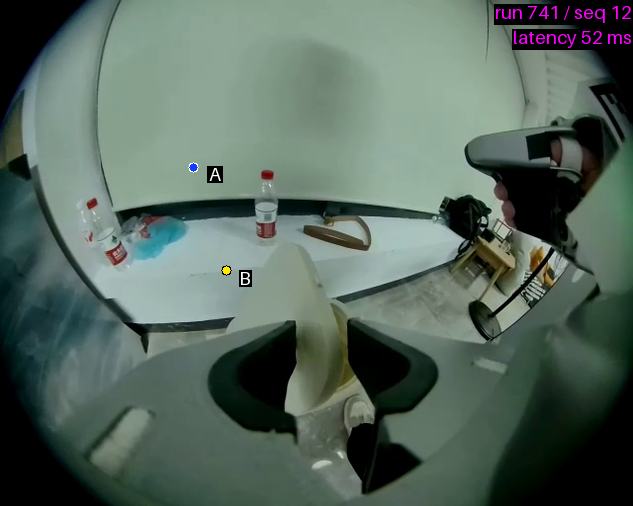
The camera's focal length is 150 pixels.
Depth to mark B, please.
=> 368 millimetres
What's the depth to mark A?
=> 334 millimetres
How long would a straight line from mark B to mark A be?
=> 331 millimetres
